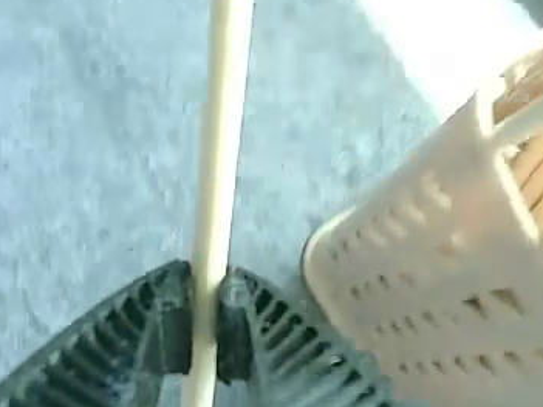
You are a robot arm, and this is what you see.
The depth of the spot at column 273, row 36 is 12.7 in.
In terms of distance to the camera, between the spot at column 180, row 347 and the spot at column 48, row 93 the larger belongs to the spot at column 48, row 93.
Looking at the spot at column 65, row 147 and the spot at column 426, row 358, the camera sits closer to the spot at column 426, row 358.
